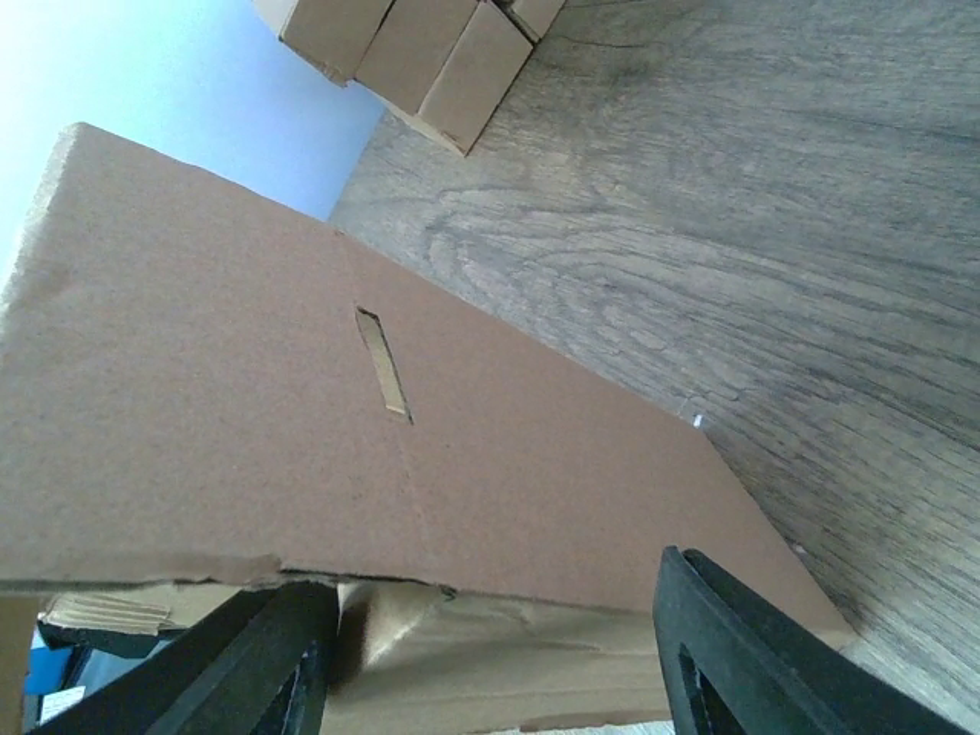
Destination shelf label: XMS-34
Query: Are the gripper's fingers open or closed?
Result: Open, spread apart
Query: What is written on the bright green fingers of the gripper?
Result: The gripper's fingers are black, not bright green, and no writing can be seen on them.
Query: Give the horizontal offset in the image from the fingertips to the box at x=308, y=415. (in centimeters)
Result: Left by 2.8 cm.
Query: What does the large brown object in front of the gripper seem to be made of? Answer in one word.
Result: Cardboard
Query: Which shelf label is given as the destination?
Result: The destination shelf label is XMS-34.
